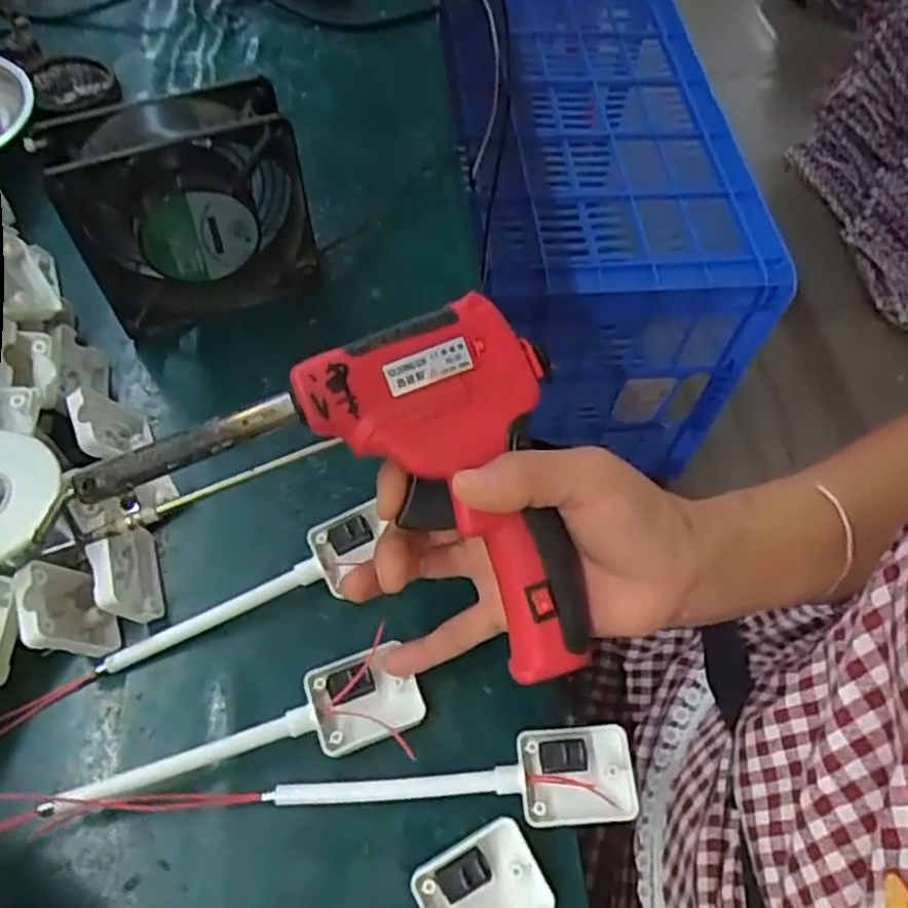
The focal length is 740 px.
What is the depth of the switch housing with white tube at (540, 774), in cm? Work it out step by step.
Opposite edges: (262, 799), (633, 769)
True size ~ 15.8 cm
Apparent size = sqrt((633 - 262)**2 + (799 - 769)**2) = 372 px
Distance = focal length * true size / apparent size = 740 * 15.8 / 372 = 31.4 cm
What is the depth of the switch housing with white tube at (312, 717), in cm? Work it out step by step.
Opposite edges: (41, 814), (383, 671)
True size ~ 16.0 cm
Apparent size = sqrt((383 - 41)**2 + (814 - 671)**2) = 371 px
Distance = focal length * true size / apparent size = 740 * 16.0 / 371 = 31.9 cm
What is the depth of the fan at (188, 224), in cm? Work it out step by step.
Opposite edges: (50, 202), (296, 144)
True size ~ 13.9 cm
Apparent size = sqrt((296 - 50)**2 + (202 - 144)**2) = 253 px
Distance = focal length * true size / apparent size = 740 * 13.9 / 253 = 40.7 cm
